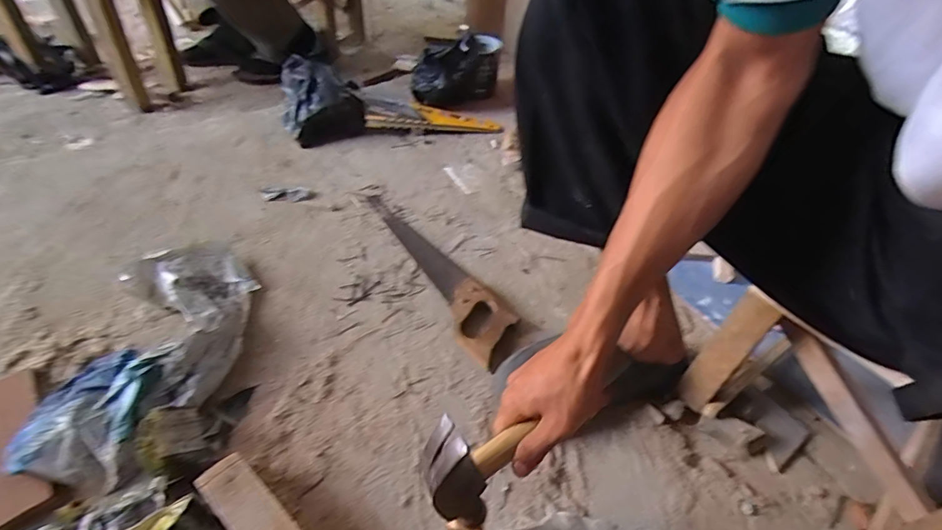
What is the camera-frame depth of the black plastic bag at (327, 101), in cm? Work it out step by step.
Edge pixels: (306, 58), (306, 148)
Real size across the view: about 20.2 cm
Size in the image = 148 - 58 = 90 px
Focal length: about 470 px
Distance = focal length * real size / size in the image = 470 * 20.2 / 90 = 105.5 cm
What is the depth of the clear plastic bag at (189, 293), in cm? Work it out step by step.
Edge pixels: (192, 244), (191, 406)
Real size across the view: about 23.5 cm
Size in the image = sqrt((192 - 191)^2 + (406 - 244)^2) = 162 px
Distance = focal length * real size / size in the image = 470 * 23.5 / 162 = 68.2 cm
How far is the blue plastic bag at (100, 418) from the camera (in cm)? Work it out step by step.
Edge pixels: (127, 348), (81, 489)
Real size across the view: about 17.7 cm
Size in the image = sqrt((127 - 81)^2 + (489 - 348)^2) = 148 px
Distance = focal length * real size / size in the image = 470 * 17.7 / 148 = 56.2 cm
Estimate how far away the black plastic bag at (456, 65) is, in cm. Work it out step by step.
Edge pixels: (411, 71), (497, 71)
Real size across the view: about 21.6 cm
Size in the image = 497 - 411 = 86 px
Distance = focal length * real size / size in the image = 470 * 21.6 / 86 = 118.0 cm
